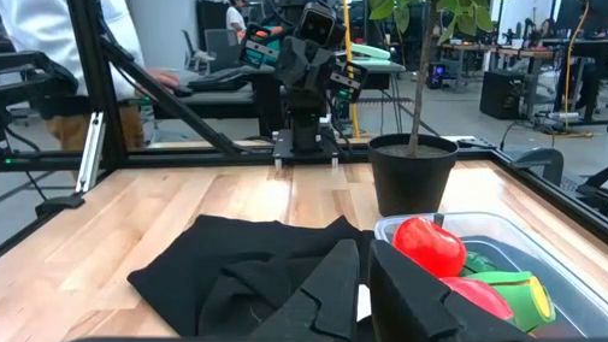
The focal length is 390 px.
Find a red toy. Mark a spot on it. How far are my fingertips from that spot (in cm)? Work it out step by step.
Where the fingertips would meet: pixel (367, 255), depth ≈ 10.9 cm
Red toy: pixel (434, 247), depth ≈ 27.6 cm
Forward = object depth − fingertip depth = 27.6 − 10.9 = 16.7 cm
Right of the fingertips ≈ 6.3 cm
Down from the fingertips ≈ 2.3 cm
Distance = √(forward² + right² + down²) = √(16.7² + 6.3² + 2.3²) = 18.0 cm
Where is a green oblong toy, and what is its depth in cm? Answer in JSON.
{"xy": [519, 287], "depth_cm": 25.3}
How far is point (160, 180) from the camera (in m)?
0.675
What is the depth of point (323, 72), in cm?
55.3
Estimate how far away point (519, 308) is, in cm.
24.4
